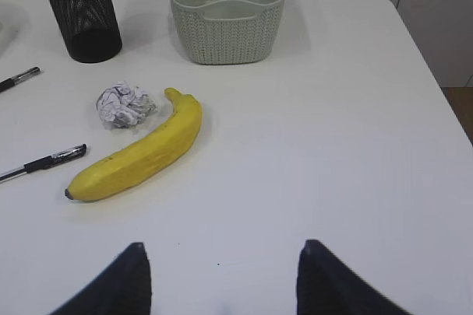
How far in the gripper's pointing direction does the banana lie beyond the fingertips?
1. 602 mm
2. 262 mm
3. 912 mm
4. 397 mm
2.

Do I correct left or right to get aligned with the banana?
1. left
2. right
1.

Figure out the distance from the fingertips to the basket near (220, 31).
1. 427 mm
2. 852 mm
1.

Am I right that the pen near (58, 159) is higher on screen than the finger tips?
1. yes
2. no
1.

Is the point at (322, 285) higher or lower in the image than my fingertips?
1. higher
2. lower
2.

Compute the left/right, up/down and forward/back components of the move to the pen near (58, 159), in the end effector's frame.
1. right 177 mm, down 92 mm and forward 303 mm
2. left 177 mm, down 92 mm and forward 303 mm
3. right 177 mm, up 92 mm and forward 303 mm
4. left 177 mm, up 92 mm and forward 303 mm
2.

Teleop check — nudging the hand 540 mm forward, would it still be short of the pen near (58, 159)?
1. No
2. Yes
1.

